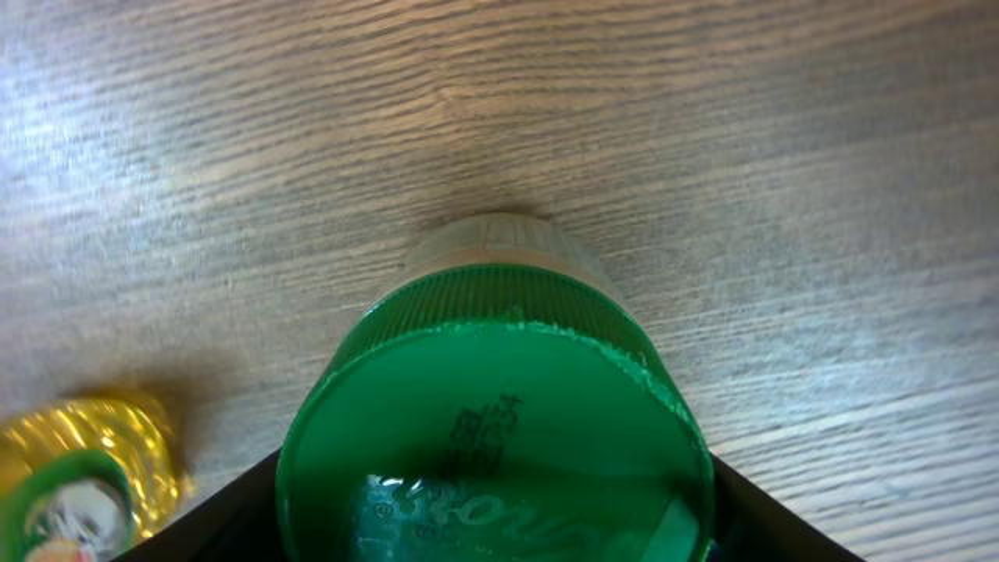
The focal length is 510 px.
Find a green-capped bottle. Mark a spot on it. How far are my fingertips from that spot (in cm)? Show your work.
Where the fingertips would meet: pixel (493, 466), depth ≈ 9.5 cm
Green-capped bottle: pixel (494, 442), depth ≈ 7.3 cm
Ahead = object depth - fingertip depth = 7.3 - 9.5 = -2.2 cm
Right of the fingertips ≈ 0.0 cm
Down from the fingertips ≈ -1.2 cm
Total distance = √(ahead² + right² + down²) = √((-2.2)² + 0.0² + (-1.2)²) = 2.5 cm
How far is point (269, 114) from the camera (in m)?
0.138
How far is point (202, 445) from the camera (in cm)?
16.5
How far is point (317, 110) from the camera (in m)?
0.138
